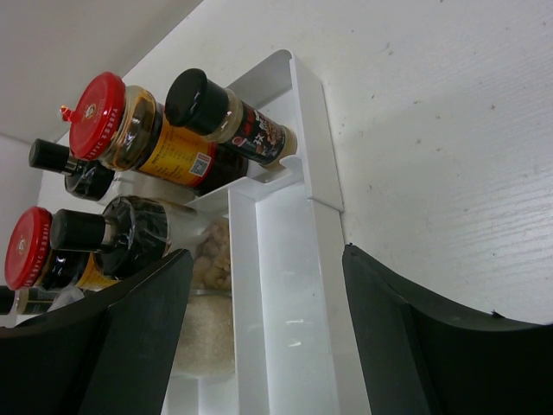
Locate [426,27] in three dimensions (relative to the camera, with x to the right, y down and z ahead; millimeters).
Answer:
(108, -133, 244)

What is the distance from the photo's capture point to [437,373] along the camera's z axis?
0.206 feet

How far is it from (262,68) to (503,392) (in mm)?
285

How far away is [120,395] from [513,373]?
8.3 cm

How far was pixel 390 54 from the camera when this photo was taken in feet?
0.844

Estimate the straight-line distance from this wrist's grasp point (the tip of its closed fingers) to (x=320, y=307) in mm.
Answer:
110

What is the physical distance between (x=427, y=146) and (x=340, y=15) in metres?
0.156

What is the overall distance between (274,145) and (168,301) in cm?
18.1

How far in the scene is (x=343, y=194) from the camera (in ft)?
0.835

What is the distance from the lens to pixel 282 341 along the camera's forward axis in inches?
9.99

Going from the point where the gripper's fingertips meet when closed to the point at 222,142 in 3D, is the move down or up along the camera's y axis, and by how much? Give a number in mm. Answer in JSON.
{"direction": "up", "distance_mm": 69}

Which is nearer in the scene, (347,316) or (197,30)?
(347,316)

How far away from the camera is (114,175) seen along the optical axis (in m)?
0.301

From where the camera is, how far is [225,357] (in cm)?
24.7

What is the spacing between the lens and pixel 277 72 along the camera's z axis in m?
0.292

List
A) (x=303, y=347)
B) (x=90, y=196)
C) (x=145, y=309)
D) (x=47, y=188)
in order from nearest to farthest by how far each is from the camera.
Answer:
(x=145, y=309) < (x=303, y=347) < (x=90, y=196) < (x=47, y=188)

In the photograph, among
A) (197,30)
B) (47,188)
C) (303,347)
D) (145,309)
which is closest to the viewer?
(145,309)

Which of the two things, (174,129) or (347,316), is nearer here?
(347,316)

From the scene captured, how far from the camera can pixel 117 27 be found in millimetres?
524

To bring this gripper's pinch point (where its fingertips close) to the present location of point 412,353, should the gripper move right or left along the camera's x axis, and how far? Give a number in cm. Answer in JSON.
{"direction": "right", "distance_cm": 3.5}

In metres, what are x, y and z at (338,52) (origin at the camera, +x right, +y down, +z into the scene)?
(0.052, -0.136, 0.290)

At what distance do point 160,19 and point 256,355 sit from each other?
1.675ft

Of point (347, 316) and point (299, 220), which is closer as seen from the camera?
point (347, 316)

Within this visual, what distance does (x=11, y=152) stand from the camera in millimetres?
775

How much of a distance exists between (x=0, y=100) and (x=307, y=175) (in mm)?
729

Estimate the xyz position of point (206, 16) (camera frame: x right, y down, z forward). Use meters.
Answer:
(-0.094, -0.257, 0.447)

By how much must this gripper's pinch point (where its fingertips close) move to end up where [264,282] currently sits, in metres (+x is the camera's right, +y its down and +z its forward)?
(-0.006, 0.039, 0.128)
